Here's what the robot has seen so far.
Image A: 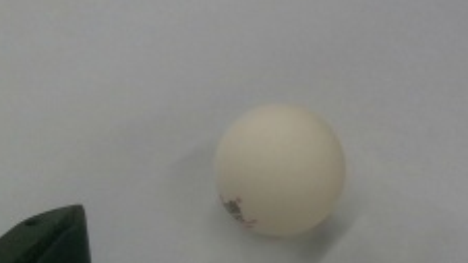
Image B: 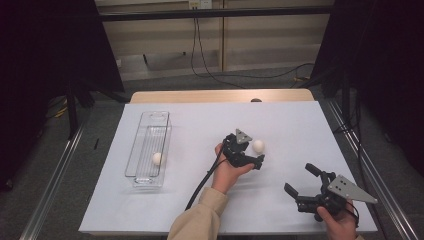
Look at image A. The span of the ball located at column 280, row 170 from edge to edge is 3.7 cm.
